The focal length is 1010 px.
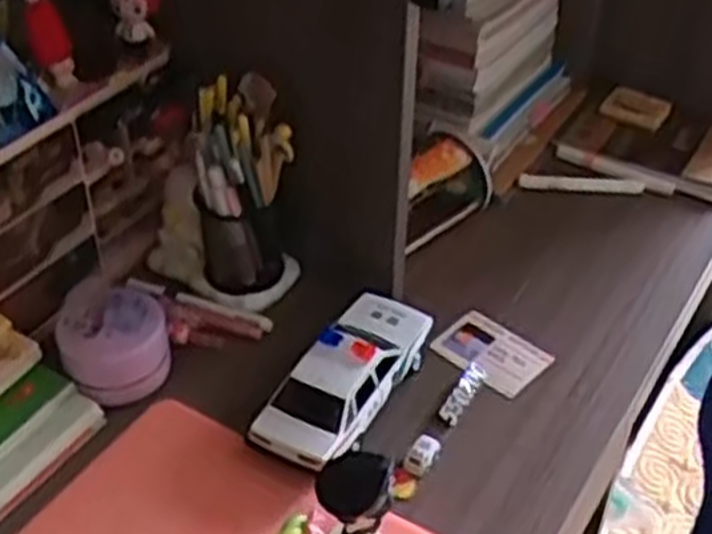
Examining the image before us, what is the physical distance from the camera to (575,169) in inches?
40.23

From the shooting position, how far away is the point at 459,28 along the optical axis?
3.074 ft

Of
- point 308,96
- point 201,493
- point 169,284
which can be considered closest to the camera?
point 201,493

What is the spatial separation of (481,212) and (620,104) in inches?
10.09

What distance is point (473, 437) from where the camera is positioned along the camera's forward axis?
0.768 meters

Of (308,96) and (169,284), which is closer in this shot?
(308,96)

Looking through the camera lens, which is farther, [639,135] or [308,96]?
[639,135]

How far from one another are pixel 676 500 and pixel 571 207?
0.335 metres

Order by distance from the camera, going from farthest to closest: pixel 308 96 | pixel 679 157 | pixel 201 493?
pixel 679 157, pixel 308 96, pixel 201 493

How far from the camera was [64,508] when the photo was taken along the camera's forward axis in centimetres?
72.4

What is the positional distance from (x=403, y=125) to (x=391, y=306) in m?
0.150

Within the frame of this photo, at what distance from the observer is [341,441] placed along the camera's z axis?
727 mm

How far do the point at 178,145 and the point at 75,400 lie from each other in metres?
0.252

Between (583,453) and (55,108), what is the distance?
0.488m

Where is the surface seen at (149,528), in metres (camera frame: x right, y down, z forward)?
(-0.142, 0.180, 0.699)

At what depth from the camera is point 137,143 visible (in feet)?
2.804

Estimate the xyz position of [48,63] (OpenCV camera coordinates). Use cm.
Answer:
(-24.5, -16.2, 81.0)

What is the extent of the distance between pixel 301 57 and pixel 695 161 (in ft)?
1.478

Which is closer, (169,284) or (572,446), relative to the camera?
(572,446)

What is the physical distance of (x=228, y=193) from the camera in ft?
2.635

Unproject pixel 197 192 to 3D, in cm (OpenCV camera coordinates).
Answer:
(-12.8, -6.0, 82.2)

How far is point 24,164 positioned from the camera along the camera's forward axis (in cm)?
78.0

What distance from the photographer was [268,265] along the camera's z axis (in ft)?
2.834
